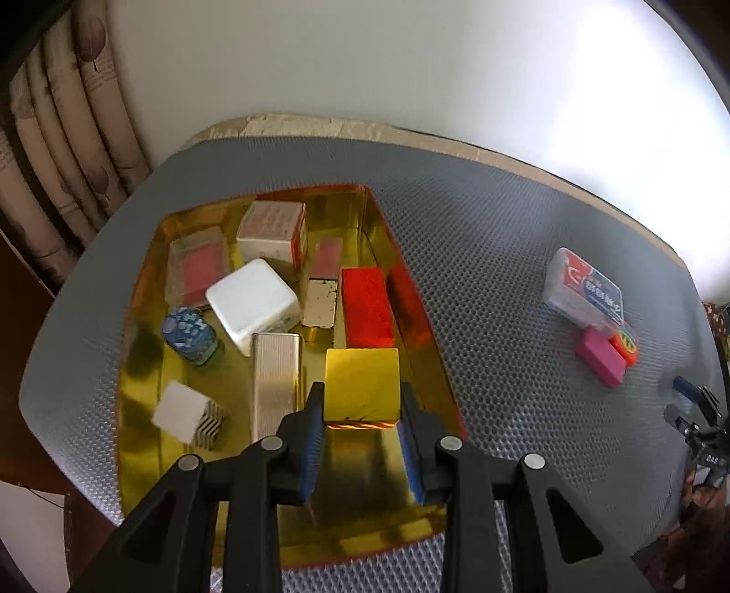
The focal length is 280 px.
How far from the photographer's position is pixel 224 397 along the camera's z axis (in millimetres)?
162

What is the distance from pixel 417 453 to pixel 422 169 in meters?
0.345

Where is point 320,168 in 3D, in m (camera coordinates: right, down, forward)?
(-0.050, -0.182, 0.311)

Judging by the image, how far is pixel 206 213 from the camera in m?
0.193

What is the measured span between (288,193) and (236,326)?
0.373ft

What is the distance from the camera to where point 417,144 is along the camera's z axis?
0.362m

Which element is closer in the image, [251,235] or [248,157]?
[251,235]

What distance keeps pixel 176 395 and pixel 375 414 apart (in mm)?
108

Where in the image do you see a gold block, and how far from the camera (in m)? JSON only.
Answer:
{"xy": [362, 385], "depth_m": 0.107}

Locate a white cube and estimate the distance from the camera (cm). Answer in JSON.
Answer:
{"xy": [253, 304], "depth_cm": 16.4}

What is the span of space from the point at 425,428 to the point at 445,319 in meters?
0.136

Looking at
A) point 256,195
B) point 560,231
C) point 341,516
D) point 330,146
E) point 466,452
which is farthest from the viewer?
point 330,146

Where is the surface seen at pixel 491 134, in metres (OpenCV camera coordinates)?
(0.228, -0.312, 0.372)

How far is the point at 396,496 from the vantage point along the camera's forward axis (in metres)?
0.142

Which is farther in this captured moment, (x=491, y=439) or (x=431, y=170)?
(x=431, y=170)

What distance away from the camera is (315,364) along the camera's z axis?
17.8 centimetres

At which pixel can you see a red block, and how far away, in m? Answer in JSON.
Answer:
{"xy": [367, 306], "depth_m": 0.182}

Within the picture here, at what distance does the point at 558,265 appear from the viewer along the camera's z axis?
21.8 cm

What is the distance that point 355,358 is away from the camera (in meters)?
0.111

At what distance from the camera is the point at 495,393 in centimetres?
18.4

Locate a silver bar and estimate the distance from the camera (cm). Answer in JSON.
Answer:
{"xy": [274, 387], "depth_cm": 13.7}

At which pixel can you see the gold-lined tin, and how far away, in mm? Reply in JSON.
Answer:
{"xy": [138, 438], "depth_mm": 110}
